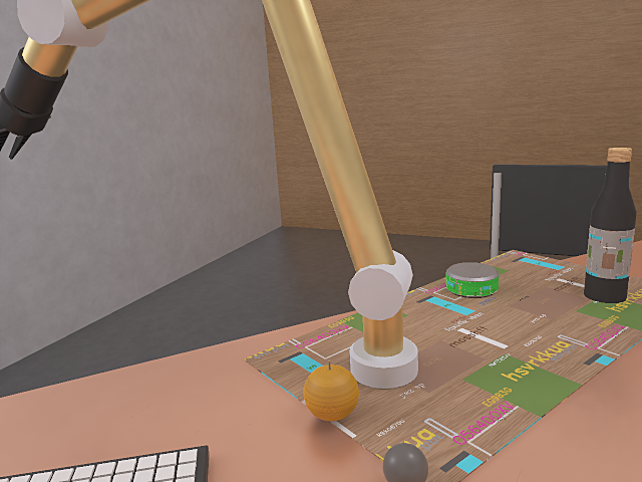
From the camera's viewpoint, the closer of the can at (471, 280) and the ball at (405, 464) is the ball.
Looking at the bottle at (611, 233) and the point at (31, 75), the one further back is the bottle at (611, 233).
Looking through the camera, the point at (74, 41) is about 22.8 in away.
